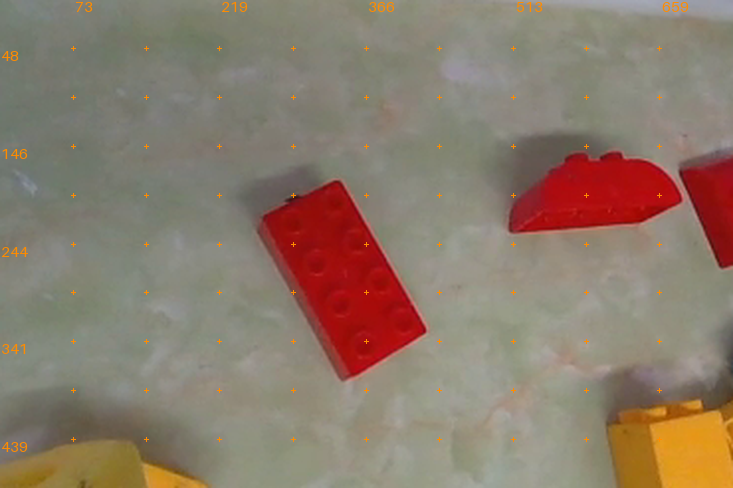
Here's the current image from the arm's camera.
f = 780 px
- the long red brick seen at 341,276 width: 0.03 m
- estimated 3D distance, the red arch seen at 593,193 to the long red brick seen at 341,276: 0.10 m
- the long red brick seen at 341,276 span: 0.06 m
